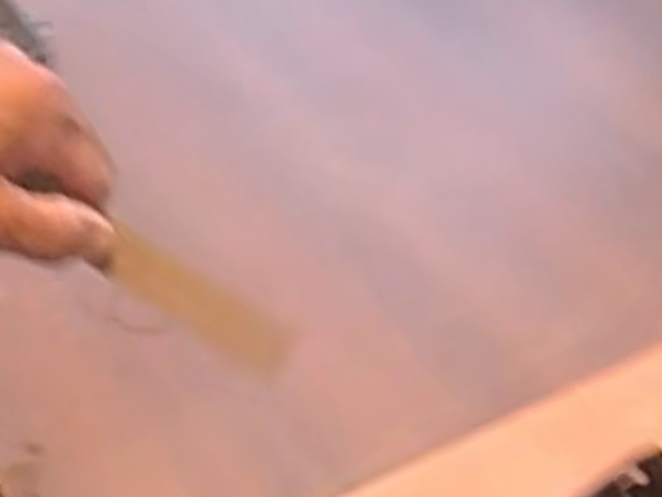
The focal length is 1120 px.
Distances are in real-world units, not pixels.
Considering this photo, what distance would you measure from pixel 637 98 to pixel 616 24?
0.543ft

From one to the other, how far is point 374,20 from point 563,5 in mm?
290

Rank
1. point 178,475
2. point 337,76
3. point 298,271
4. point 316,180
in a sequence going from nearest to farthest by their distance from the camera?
1. point 178,475
2. point 298,271
3. point 316,180
4. point 337,76

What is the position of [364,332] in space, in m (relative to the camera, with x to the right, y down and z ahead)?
(0.037, 0.098, 1.303)

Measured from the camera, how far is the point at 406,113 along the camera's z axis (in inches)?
63.43

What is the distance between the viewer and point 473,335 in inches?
51.52

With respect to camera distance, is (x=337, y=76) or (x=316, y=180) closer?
(x=316, y=180)

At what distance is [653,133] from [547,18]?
0.27 m

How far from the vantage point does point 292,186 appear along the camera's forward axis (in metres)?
1.49

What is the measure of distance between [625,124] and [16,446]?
938 millimetres

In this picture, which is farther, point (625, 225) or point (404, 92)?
point (404, 92)

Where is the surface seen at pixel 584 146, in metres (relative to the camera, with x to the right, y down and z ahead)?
(0.336, -0.136, 1.569)

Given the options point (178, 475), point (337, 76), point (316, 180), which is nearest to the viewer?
point (178, 475)

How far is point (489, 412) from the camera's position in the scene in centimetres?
122.8

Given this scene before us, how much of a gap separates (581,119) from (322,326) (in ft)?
1.76

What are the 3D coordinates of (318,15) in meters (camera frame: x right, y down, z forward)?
(-0.023, -0.356, 1.742)

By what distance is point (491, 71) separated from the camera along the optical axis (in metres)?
1.68

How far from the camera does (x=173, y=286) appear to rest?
0.45 m

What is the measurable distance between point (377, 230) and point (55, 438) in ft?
1.65

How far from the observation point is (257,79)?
5.396 feet

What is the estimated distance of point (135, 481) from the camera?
1.13 meters

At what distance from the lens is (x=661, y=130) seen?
1.60 m

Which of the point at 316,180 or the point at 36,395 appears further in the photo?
the point at 316,180
